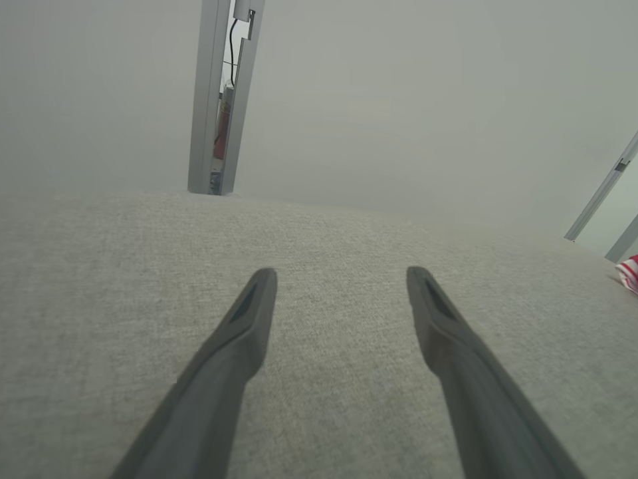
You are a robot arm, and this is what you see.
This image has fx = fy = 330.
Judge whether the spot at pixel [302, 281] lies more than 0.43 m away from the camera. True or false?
False.
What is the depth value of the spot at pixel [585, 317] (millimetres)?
I'd say 220 mm.
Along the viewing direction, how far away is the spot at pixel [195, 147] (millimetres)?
The camera is 511 mm from the spot at pixel [195, 147].
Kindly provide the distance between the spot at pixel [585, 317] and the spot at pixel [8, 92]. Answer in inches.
It comes to 25.0 in.
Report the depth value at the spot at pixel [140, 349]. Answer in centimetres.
Its depth is about 11.5 cm.
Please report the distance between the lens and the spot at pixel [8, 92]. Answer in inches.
Looks like 15.8 in.
